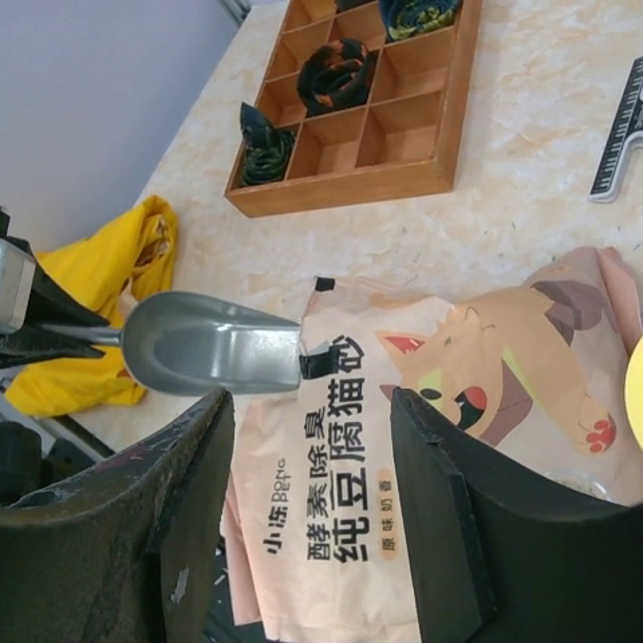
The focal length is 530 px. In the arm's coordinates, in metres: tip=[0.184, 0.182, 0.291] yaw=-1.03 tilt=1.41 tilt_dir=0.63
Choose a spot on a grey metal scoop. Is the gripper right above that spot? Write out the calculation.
Grey metal scoop: at (186, 342)
Spot straight below the gripper: (517, 530)
Error right in the picture ≈ -0.207 m
Error up in the picture ≈ 0.141 m
Picture right, in the arm's axes = (cos(yaw), sin(yaw)) = (cos(-1.03), sin(-1.03)) = (0.515, -0.857)
Picture up, in the arm's axes = (-sin(yaw), cos(yaw)) = (0.857, 0.515)
Move = error right · picture right + error up · picture up = -0.207 · (0.515, -0.857) + 0.141 · (0.857, 0.515) = (0.014, 0.250) m
Goal = tip + move = (0.184, 0.182) + (0.014, 0.250) = (0.198, 0.432) m
Distance to move = √(0.014² + 0.250²) = 0.250 m
Lined up (within 0.02 m)? 0.250 ≥ 0.02, so no
